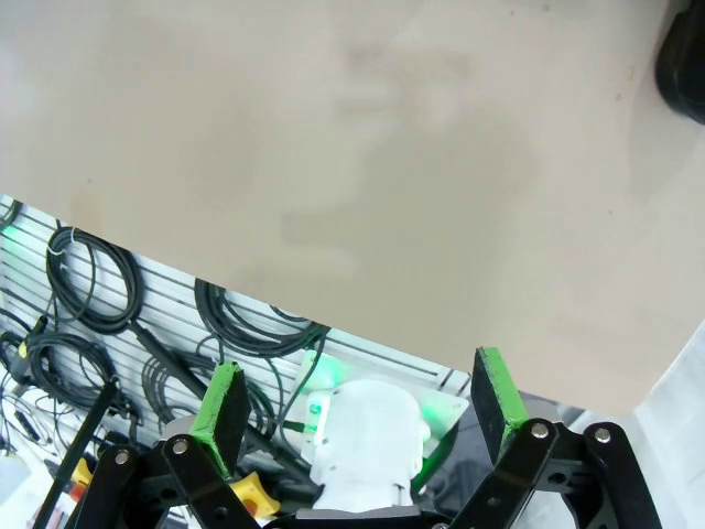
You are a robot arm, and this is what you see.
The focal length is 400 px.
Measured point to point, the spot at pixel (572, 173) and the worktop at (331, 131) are 18 centimetres apart.
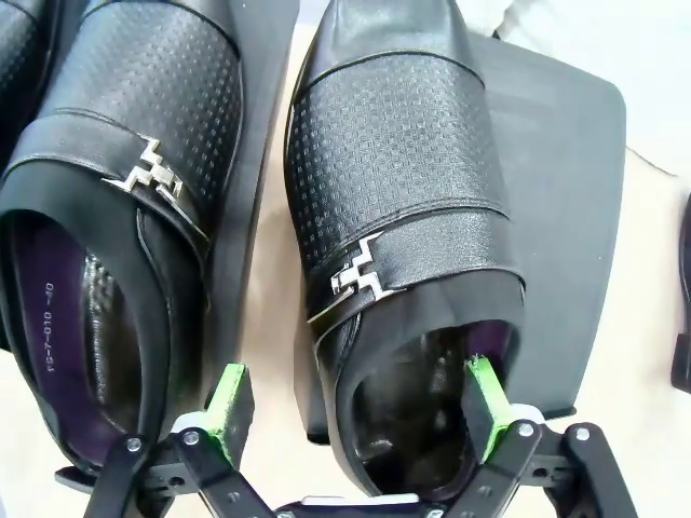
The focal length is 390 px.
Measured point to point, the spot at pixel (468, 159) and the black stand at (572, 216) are 13 centimetres apart.
